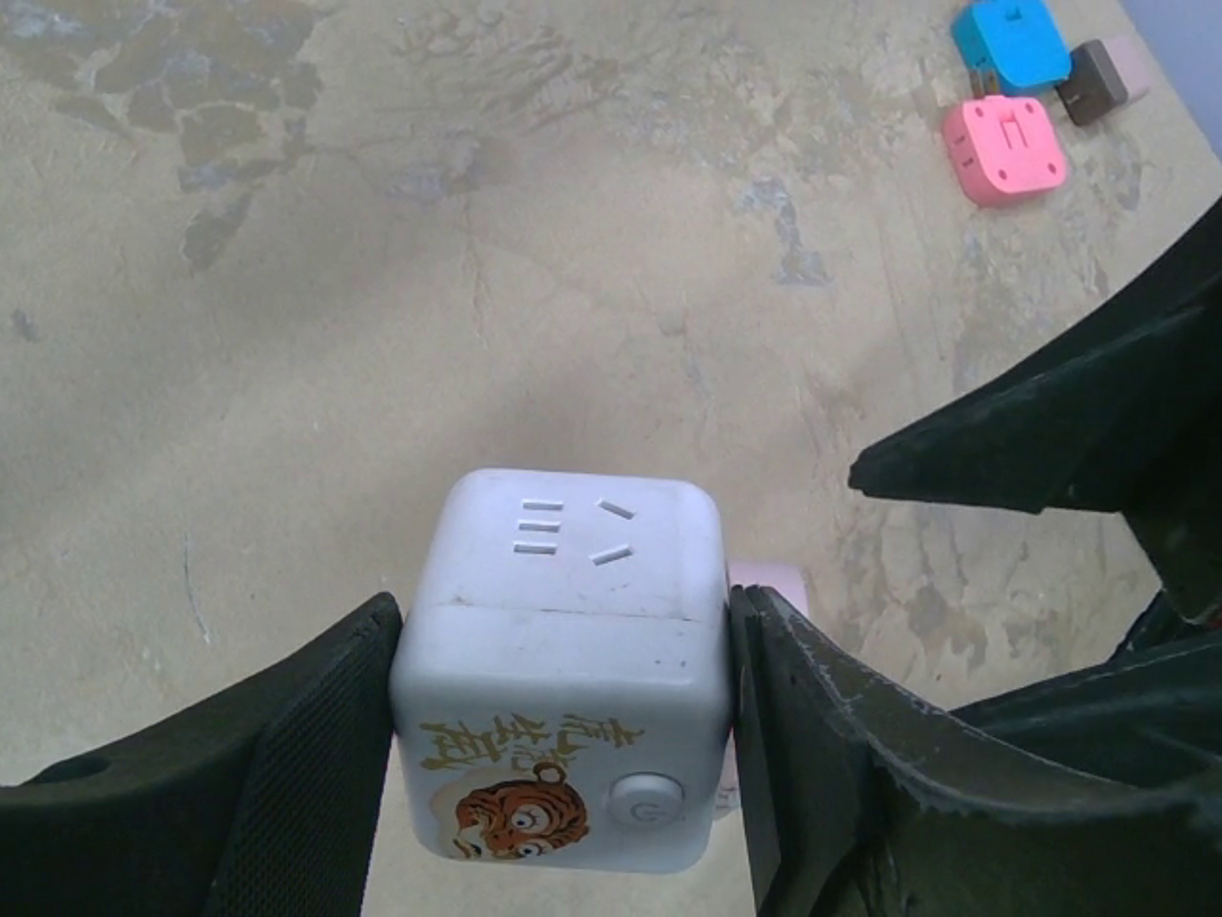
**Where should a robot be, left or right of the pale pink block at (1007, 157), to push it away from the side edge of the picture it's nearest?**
Right.

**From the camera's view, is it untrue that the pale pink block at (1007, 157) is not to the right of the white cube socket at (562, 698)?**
Yes.

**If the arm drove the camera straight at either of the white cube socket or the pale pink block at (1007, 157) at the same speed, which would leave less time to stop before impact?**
The white cube socket.

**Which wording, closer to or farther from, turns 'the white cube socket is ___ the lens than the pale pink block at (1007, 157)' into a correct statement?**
Closer to.

